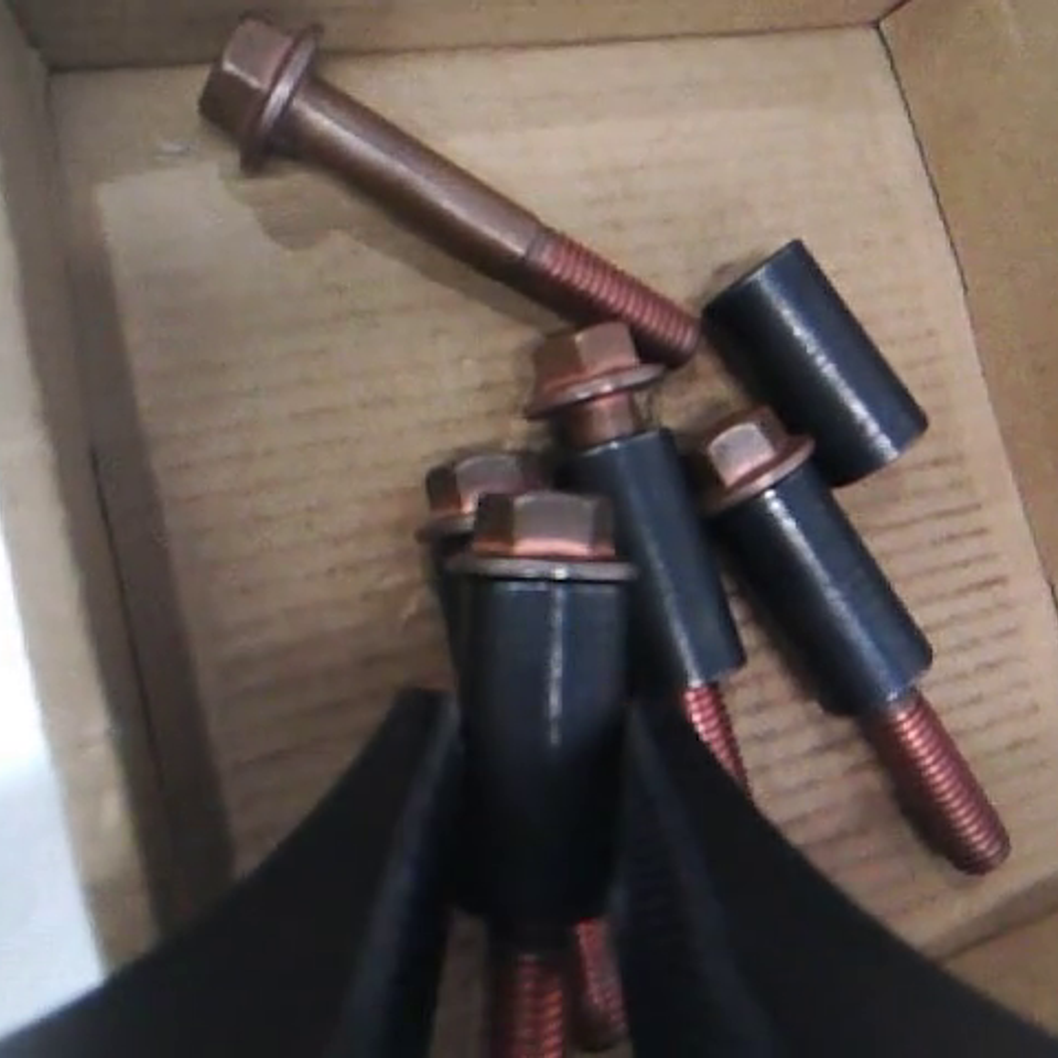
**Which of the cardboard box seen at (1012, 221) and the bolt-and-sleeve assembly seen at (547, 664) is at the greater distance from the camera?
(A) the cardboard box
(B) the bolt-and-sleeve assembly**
A

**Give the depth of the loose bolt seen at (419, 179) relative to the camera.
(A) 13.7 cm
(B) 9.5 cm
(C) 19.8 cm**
A

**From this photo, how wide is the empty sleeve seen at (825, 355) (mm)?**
16 mm.

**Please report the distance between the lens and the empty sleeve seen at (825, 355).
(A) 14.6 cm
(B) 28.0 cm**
A

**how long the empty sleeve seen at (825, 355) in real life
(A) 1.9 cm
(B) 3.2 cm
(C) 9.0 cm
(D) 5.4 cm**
B

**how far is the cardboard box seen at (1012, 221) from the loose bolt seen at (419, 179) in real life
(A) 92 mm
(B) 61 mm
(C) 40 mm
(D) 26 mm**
A

